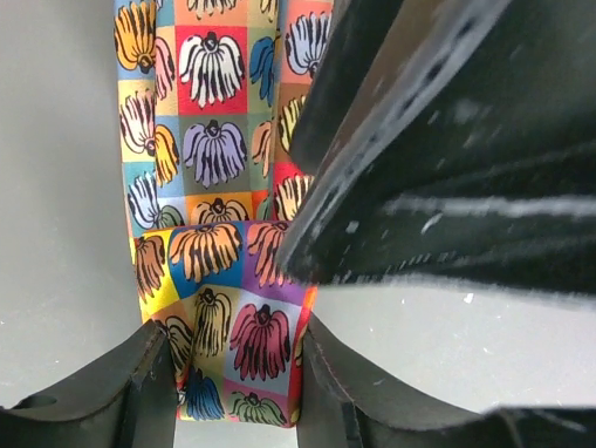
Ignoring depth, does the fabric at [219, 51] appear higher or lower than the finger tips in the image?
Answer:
higher
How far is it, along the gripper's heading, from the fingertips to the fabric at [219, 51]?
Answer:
~3.7 cm
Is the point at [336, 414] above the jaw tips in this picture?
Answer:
no
